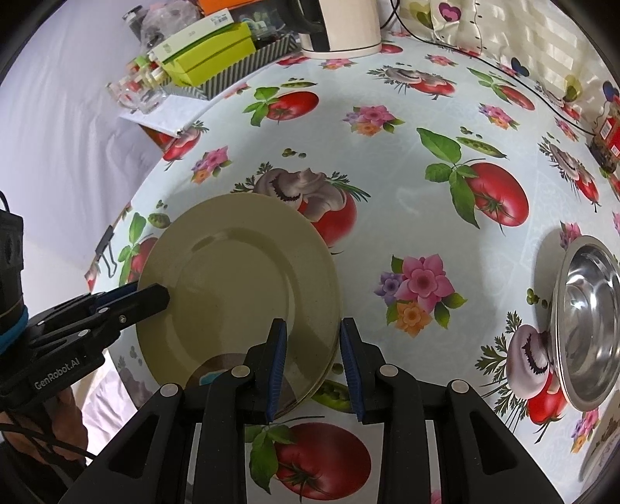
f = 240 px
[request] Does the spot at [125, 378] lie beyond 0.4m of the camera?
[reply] no
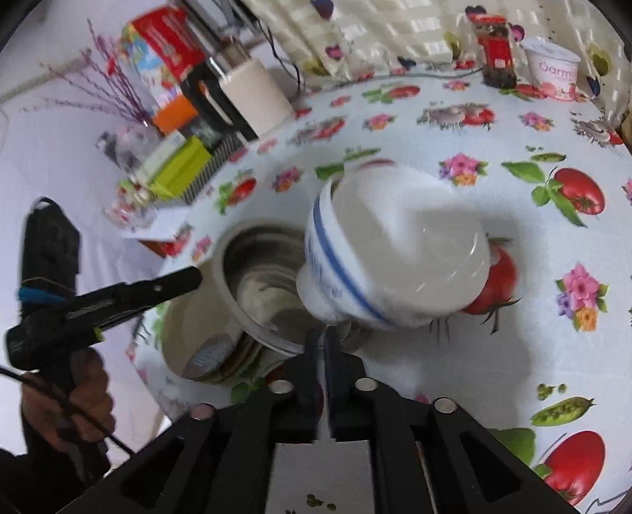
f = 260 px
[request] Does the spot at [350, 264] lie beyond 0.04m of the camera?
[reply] yes
